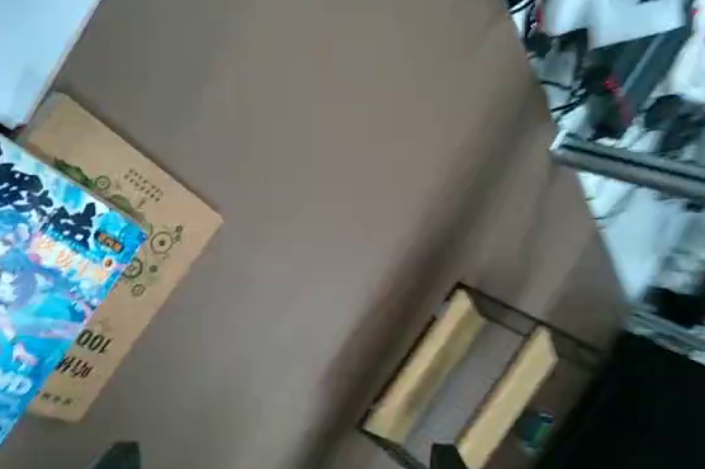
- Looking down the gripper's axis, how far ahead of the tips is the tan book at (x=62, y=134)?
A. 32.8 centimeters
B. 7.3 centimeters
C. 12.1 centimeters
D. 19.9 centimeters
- D
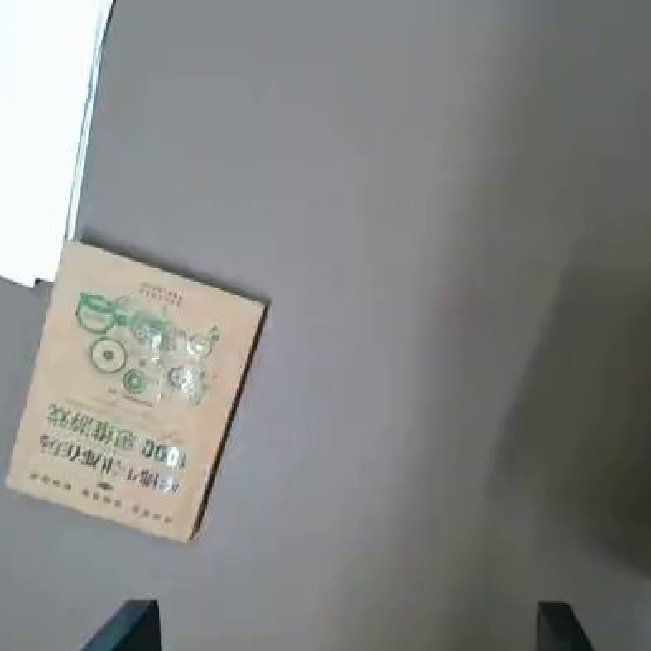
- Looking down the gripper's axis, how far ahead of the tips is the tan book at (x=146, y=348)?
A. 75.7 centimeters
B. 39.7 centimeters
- B
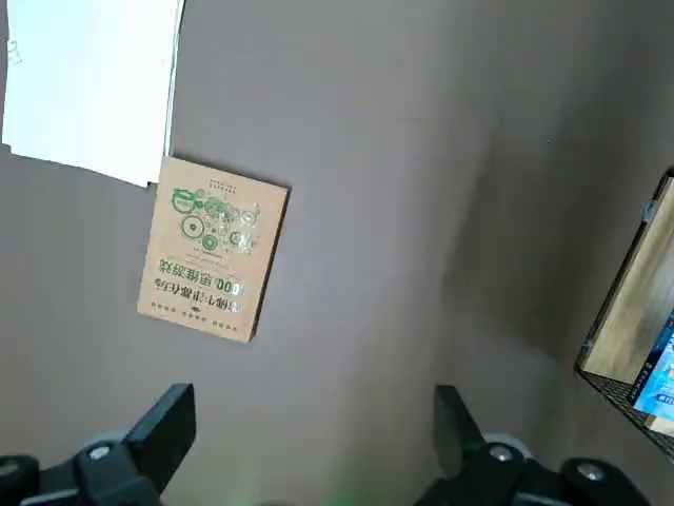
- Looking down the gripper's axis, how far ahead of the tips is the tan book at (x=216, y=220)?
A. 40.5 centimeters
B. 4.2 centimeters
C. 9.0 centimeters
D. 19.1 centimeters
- A
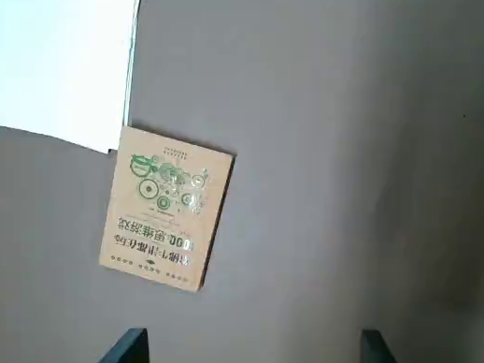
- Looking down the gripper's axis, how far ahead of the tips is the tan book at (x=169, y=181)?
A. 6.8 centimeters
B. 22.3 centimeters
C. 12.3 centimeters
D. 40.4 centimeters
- D
